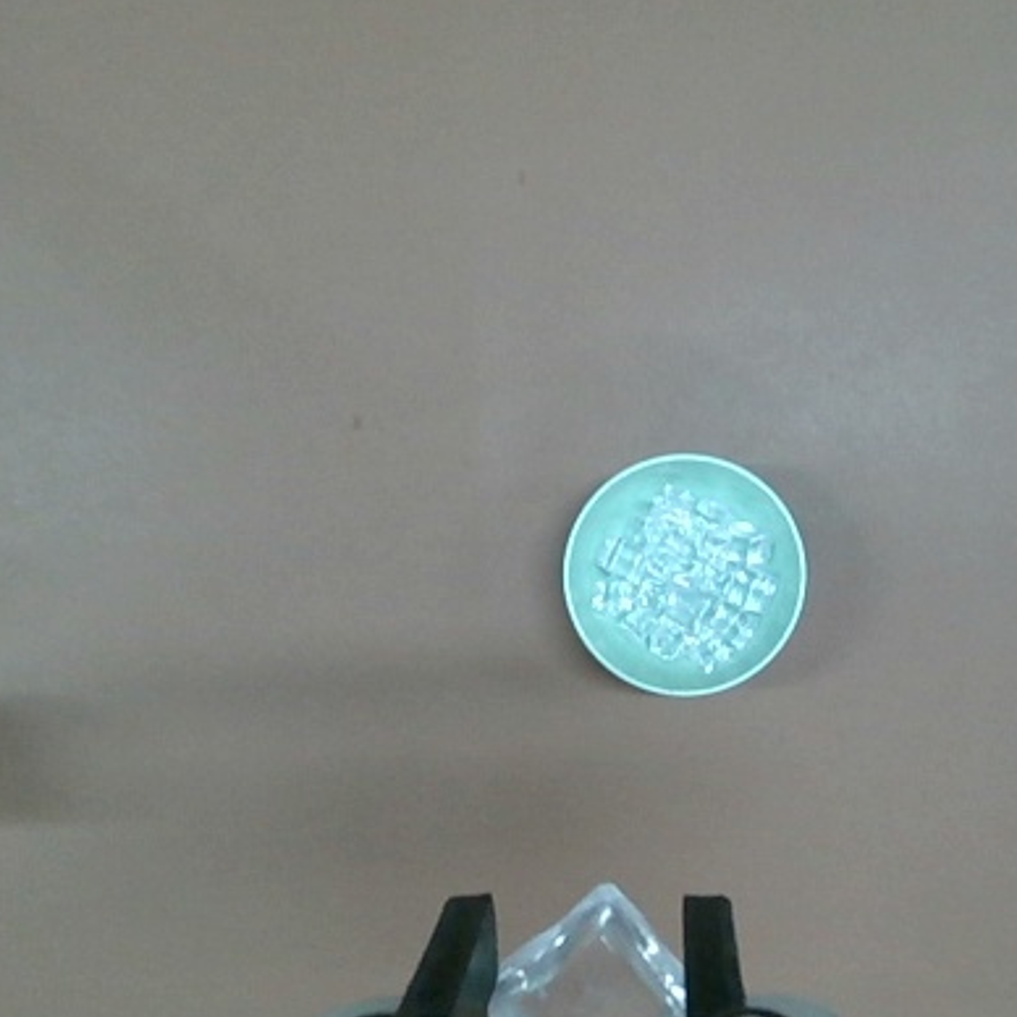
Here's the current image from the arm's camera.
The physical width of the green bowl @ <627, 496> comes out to 0.137 m.
